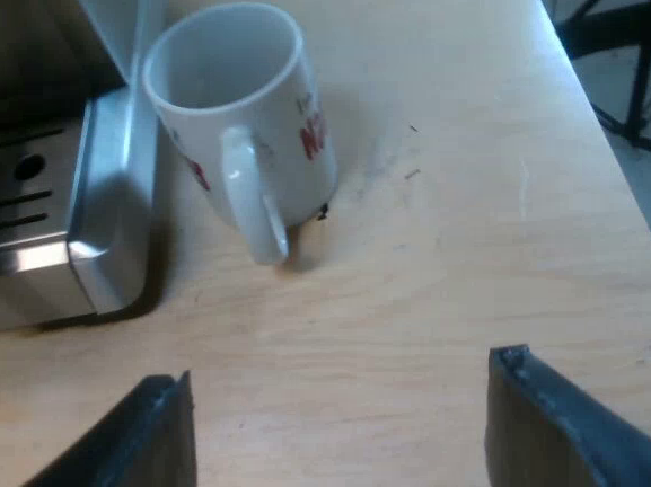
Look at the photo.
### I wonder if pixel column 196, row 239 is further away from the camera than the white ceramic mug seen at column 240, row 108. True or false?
true

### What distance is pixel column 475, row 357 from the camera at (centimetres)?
32.4 cm

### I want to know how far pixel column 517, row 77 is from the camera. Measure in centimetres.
42.7 cm

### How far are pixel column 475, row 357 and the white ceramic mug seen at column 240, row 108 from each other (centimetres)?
16.0 cm

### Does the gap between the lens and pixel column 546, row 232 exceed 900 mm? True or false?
false

